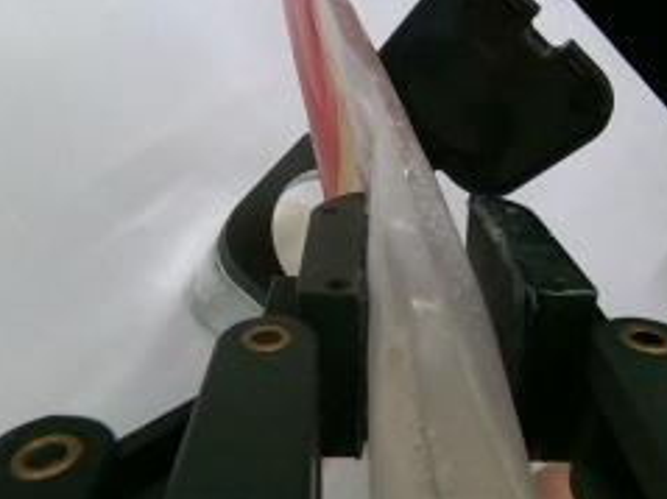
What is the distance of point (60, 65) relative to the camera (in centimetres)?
28.2

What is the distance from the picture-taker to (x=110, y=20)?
0.979 ft

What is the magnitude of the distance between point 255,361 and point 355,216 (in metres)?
0.04

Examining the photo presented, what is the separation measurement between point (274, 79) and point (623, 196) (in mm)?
250

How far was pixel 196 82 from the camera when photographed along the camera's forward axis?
1.011 ft

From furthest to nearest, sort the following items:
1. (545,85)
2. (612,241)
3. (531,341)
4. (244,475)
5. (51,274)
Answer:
(612,241) > (51,274) > (545,85) > (531,341) > (244,475)

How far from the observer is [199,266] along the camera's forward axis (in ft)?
0.91

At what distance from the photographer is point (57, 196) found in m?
0.27

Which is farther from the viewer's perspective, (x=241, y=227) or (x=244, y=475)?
(x=241, y=227)

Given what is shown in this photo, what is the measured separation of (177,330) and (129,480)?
20.6 cm

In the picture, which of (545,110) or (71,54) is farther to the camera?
(71,54)

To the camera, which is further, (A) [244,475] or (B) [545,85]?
(B) [545,85]

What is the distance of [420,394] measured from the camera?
7.4cm

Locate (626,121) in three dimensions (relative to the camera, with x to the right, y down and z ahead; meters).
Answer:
(0.213, -0.093, 0.429)

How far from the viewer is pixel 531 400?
0.08 meters

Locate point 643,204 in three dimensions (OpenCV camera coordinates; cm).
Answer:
(21.5, -3.1, 41.0)

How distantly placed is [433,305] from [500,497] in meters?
0.03

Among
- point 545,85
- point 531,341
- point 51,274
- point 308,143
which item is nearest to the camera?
point 531,341

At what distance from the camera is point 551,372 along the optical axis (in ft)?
0.27

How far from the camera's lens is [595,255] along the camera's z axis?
0.38 metres

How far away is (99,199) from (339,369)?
22.0 centimetres

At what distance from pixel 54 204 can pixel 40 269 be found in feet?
0.10

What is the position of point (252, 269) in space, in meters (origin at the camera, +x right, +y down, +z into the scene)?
(-0.027, 0.007, 0.206)
